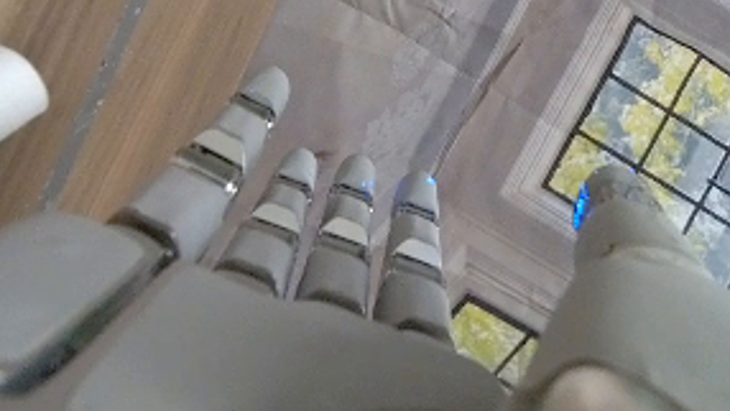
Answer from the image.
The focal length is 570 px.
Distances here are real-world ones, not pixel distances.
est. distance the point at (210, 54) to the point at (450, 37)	22.4 cm.
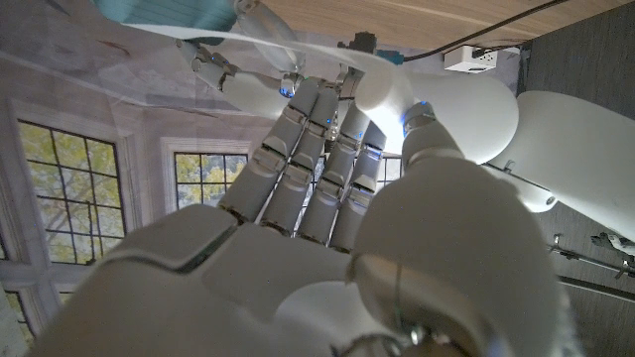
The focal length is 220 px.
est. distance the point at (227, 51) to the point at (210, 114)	14.7 cm.
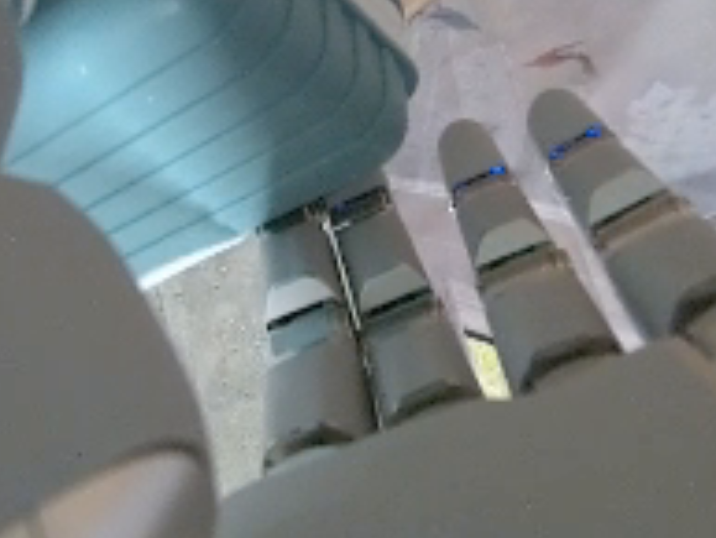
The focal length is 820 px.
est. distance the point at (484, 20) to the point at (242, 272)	38.8 cm.
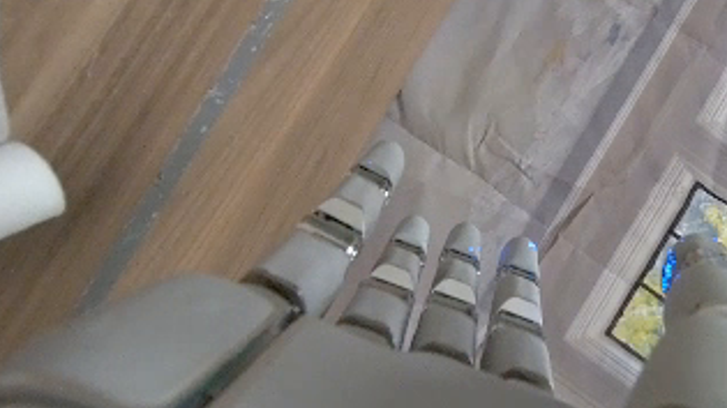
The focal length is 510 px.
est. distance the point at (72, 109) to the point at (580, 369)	43.1 cm.
